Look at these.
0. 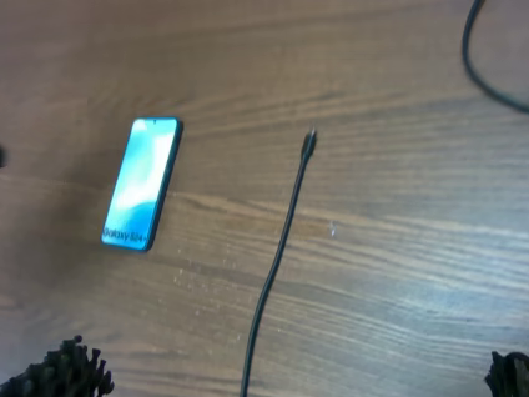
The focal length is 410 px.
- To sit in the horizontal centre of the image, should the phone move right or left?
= right
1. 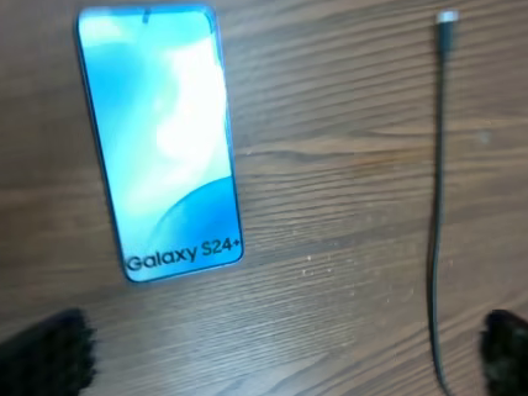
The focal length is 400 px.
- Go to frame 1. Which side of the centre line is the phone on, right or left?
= left
